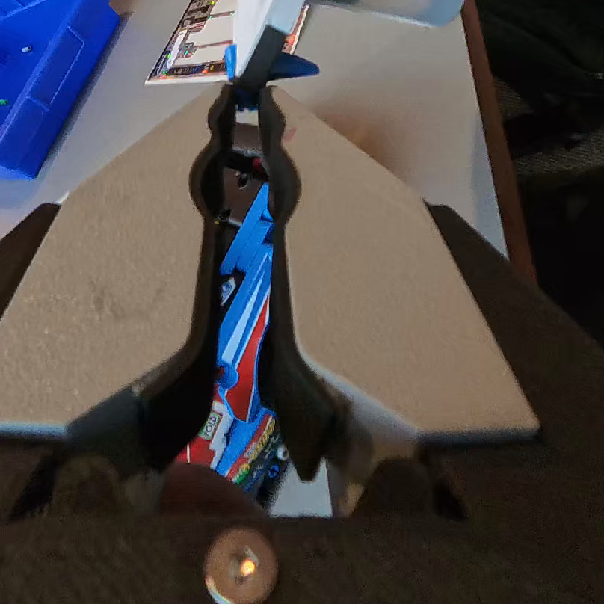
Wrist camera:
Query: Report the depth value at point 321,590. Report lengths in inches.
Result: 2.2 inches
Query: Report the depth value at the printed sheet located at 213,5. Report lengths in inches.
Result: 17.1 inches
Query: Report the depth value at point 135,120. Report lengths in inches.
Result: 17.3 inches
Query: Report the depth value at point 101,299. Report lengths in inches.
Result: 3.1 inches
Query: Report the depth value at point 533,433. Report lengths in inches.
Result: 2.8 inches
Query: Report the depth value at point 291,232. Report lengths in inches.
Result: 3.6 inches
